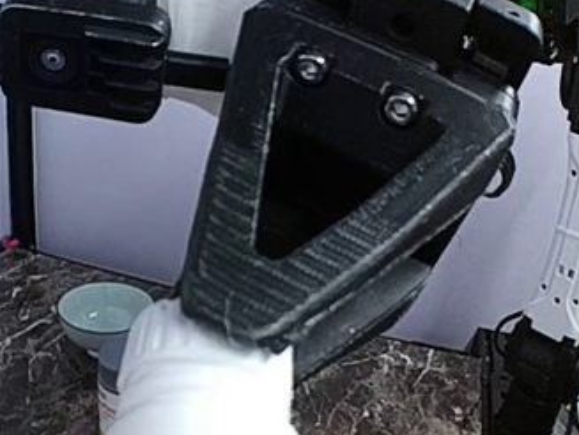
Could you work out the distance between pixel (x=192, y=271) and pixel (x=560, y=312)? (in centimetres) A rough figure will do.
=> 50 centimetres
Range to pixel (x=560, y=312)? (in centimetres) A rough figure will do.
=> 52 centimetres
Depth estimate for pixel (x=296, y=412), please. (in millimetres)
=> 617 millimetres
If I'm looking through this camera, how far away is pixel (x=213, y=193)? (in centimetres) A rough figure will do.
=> 10 centimetres
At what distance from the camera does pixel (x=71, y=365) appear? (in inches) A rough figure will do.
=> 25 inches
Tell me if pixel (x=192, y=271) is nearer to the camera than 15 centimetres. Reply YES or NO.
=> YES
